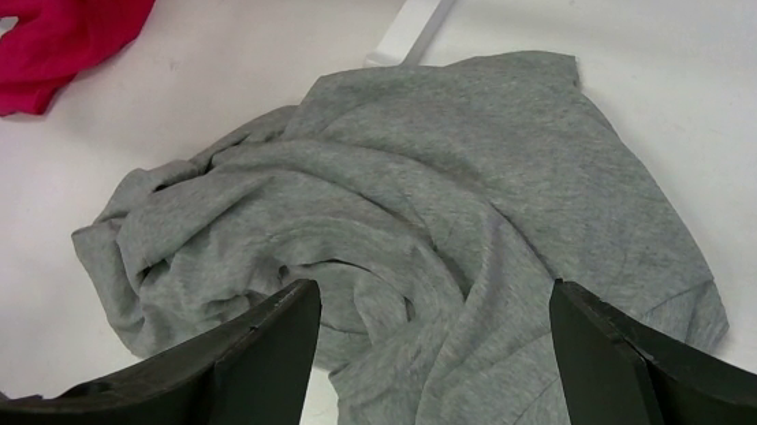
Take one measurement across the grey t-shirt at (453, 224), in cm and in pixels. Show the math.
True size ≈ 29.2 cm
Opposite edges: (335, 387), (573, 60)
Size in the image = √((573 − 335)² + (387 − 60)²) = 404 px
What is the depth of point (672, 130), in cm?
37.8
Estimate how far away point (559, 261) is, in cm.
33.6
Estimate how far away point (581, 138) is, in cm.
34.6
